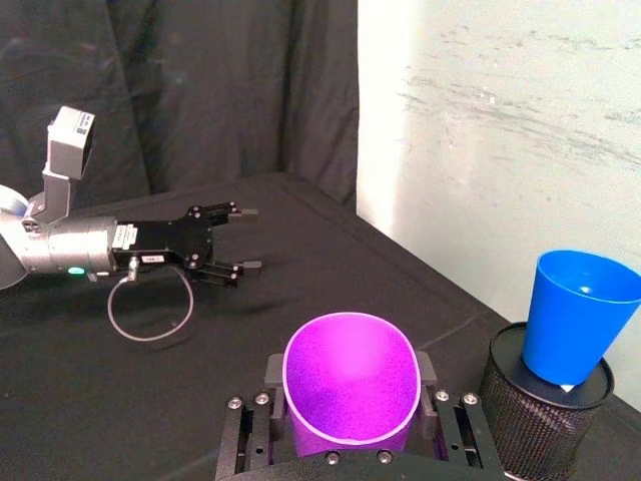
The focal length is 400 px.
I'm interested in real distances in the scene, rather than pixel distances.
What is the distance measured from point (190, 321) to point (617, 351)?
668 millimetres

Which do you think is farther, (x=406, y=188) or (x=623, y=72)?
(x=406, y=188)

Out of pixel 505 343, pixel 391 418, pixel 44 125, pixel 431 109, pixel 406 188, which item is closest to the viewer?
pixel 391 418

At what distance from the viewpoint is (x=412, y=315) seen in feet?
1.610

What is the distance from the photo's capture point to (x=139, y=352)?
0.434 meters

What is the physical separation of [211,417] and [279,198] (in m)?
0.495

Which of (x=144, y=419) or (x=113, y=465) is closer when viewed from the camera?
(x=113, y=465)

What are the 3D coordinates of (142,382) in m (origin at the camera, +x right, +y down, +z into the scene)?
(-0.180, 0.144, 0.398)

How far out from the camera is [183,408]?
37.2cm

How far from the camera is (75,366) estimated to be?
0.416m

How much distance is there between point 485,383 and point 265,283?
0.315 meters

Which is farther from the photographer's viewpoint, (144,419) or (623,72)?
(623,72)

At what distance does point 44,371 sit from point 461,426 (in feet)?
1.446

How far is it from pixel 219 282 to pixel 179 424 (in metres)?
0.137

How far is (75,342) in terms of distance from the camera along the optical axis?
1.461ft

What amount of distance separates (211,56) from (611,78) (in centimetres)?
66.4

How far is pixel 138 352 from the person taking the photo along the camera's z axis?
17.07 inches

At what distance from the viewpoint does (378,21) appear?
973 millimetres

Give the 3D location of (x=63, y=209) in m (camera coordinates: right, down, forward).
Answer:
(-0.230, -0.028, 0.351)

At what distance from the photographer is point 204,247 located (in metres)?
0.413

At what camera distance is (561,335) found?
0.257 m

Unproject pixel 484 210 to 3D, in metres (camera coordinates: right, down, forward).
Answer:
(0.341, -0.062, 0.816)

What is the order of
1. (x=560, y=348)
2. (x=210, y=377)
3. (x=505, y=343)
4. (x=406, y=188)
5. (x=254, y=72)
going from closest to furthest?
(x=560, y=348)
(x=505, y=343)
(x=210, y=377)
(x=254, y=72)
(x=406, y=188)
